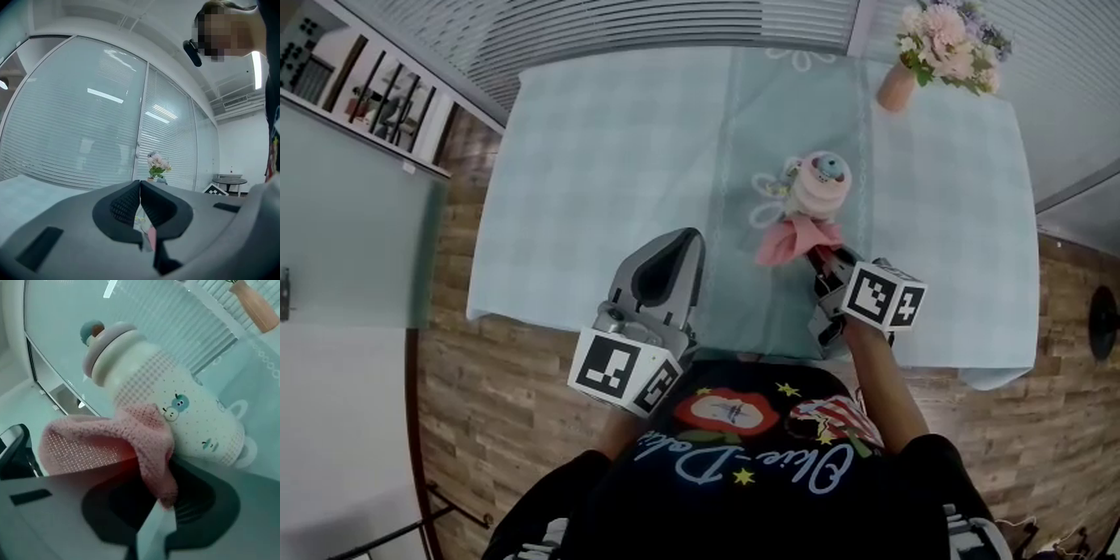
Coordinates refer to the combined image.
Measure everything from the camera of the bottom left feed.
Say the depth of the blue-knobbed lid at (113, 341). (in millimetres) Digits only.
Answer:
85
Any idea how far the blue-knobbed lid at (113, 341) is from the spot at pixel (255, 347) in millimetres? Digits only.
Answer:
287
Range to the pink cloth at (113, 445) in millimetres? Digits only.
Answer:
98
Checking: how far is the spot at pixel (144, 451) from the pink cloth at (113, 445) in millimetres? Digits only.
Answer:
24
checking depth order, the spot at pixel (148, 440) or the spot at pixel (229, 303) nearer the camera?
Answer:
spot at pixel (148, 440)
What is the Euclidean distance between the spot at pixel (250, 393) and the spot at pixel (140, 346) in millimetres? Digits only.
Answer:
157
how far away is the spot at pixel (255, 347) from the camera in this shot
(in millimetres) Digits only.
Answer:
167
